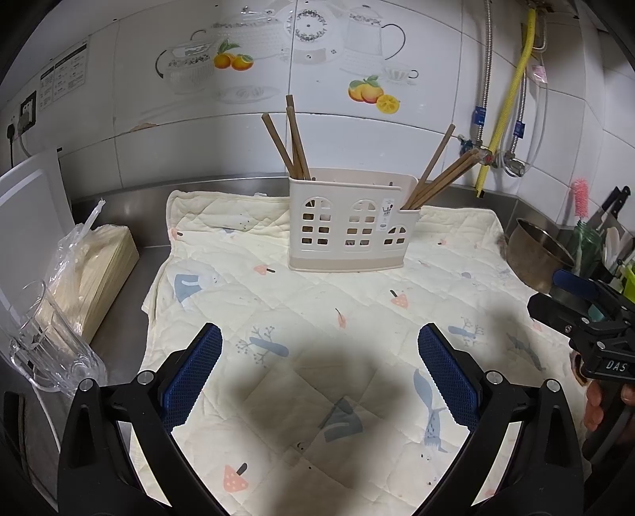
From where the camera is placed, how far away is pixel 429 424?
0.604ft

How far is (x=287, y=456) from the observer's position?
15.9 cm

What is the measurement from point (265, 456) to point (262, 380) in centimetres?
8.3

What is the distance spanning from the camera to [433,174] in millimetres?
465

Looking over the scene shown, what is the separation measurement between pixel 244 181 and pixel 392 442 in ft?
1.343

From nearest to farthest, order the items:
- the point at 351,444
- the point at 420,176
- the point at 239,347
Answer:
1. the point at 351,444
2. the point at 239,347
3. the point at 420,176

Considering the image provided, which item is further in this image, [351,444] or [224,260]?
[224,260]

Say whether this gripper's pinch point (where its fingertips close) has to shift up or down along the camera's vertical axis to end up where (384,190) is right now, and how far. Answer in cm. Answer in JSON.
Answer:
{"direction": "up", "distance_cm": 12.1}

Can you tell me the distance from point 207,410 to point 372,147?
0.464 meters

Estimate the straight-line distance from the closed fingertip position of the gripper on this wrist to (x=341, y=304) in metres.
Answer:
0.195

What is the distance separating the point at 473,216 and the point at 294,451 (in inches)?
22.78

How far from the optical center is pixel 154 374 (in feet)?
0.207

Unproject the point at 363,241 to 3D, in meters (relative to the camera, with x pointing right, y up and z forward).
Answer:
(0.063, 0.023, 0.351)

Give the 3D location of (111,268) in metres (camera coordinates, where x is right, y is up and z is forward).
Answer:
(-0.323, -0.018, 0.276)

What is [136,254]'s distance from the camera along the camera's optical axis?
0.358 m

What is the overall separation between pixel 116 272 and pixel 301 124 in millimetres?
390

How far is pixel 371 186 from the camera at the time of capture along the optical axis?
0.297 m

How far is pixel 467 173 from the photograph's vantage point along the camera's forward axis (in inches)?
18.71

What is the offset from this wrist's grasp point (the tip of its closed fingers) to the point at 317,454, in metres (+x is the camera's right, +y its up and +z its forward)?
(-0.002, -0.139, 0.032)

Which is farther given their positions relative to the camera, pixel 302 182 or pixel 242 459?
pixel 302 182

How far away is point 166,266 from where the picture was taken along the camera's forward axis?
1.054ft

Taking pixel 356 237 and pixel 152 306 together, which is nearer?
pixel 152 306

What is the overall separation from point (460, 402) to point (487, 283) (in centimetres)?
40.8

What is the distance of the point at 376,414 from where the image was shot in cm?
19.9

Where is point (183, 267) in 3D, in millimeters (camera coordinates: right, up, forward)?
(-205, -17, 327)

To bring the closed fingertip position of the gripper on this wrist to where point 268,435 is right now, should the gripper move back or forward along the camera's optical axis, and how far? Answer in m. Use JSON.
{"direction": "forward", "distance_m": 0.043}

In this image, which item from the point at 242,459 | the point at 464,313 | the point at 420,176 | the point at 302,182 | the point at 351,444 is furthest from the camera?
the point at 420,176
